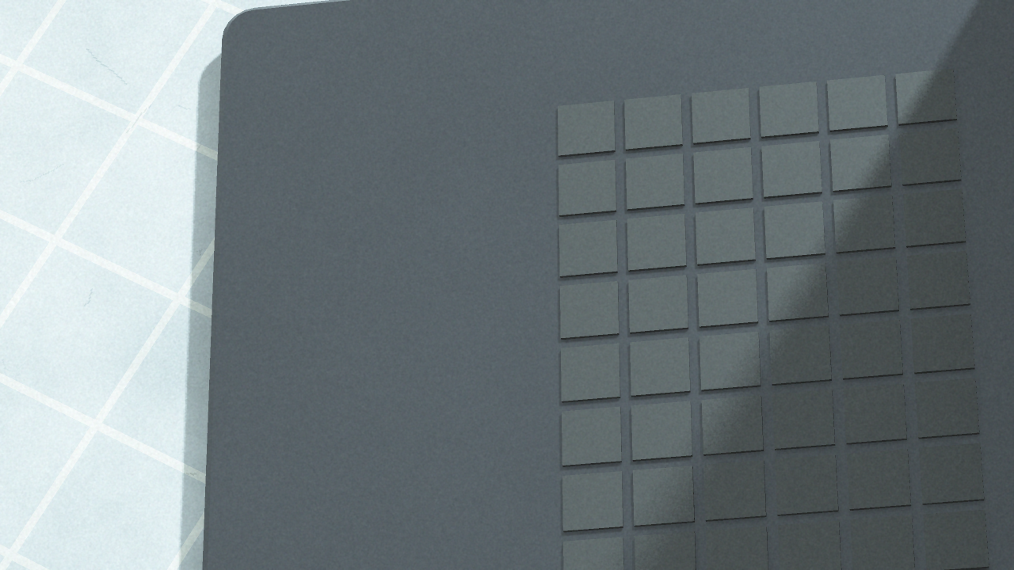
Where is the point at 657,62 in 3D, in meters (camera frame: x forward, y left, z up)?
(1.010, -0.043, 0.063)

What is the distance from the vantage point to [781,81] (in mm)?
1000

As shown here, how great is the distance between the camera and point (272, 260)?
1.004 metres

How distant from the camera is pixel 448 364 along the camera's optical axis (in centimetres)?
97.9

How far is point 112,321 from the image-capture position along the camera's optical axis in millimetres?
1018

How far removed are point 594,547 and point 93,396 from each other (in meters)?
0.158

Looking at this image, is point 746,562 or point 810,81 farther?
point 810,81

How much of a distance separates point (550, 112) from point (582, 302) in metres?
0.062

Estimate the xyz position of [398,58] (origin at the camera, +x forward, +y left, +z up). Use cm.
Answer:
(102.7, 3.1, 6.5)

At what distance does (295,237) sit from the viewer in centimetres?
100.6

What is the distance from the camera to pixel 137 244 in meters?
1.028

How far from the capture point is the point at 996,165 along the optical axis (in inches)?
38.44

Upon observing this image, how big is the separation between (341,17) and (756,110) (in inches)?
4.99

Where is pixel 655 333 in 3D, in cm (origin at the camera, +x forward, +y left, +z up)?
(97.2, -4.0, -1.3)

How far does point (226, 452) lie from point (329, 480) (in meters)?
0.031

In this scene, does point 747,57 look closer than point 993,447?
No

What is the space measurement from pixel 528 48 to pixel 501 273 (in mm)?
72

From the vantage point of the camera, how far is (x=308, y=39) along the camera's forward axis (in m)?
1.035

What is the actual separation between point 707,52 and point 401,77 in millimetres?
88

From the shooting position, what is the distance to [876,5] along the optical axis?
1.006m
